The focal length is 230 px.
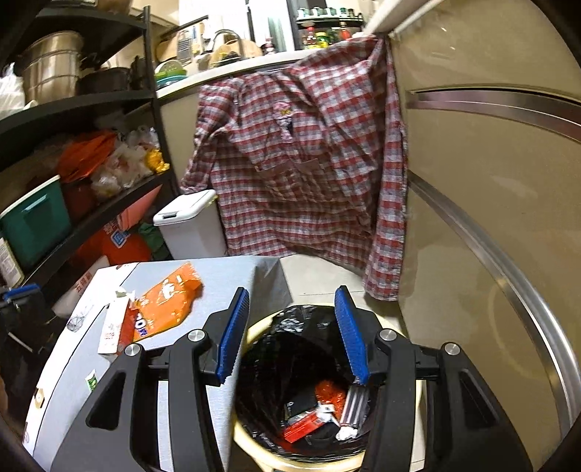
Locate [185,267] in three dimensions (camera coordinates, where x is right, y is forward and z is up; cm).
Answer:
(-20.9, 41.2, -6.2)

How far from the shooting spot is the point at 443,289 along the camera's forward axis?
1.023 feet

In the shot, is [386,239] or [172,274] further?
[386,239]

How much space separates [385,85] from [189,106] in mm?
721

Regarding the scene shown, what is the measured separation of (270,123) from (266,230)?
452 millimetres

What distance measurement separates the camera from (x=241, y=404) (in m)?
0.235

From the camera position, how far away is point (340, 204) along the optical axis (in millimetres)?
746

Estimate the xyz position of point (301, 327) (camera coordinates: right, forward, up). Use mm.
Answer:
(16, 306, -132)

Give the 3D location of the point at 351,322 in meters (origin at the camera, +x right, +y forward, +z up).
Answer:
(0.026, 0.088, -0.036)

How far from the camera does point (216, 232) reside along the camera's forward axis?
889 millimetres

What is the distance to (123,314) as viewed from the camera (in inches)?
11.28

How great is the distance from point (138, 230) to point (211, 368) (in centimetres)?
91.3

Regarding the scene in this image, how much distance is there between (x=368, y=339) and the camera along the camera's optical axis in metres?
0.076

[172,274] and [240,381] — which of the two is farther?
[172,274]

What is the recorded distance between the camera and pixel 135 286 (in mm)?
426

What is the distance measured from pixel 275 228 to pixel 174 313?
2.210 ft

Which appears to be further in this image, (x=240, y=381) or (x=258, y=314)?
(x=258, y=314)

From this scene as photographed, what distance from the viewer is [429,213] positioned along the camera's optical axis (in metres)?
0.356

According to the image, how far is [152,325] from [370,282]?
0.557 meters

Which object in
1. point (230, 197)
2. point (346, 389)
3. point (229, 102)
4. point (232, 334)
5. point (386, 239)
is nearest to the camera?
point (232, 334)

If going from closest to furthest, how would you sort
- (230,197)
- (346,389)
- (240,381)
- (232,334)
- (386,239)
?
(232,334), (240,381), (346,389), (386,239), (230,197)

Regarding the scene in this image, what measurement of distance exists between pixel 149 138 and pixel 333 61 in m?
0.776

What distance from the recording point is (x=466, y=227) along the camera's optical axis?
0.795 feet
